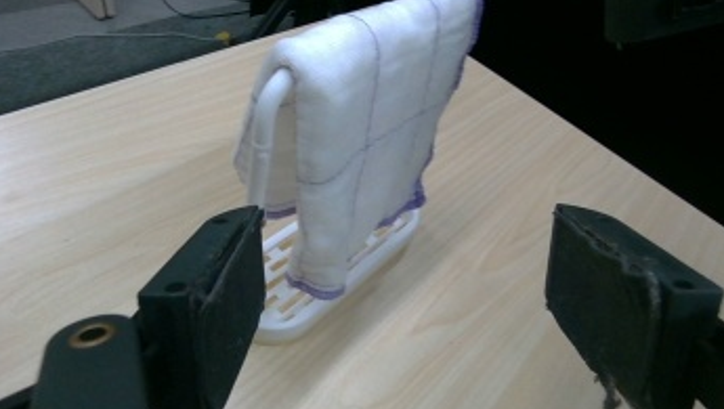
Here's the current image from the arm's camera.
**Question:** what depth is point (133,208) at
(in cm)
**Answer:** 32.9 centimetres

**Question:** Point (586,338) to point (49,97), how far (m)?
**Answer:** 1.459 metres

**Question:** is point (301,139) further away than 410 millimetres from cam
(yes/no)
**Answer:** No

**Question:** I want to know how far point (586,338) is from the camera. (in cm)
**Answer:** 8.3 centimetres

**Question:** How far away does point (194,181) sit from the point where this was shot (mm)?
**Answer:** 357 millimetres

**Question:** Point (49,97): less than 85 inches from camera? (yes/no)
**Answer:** Yes

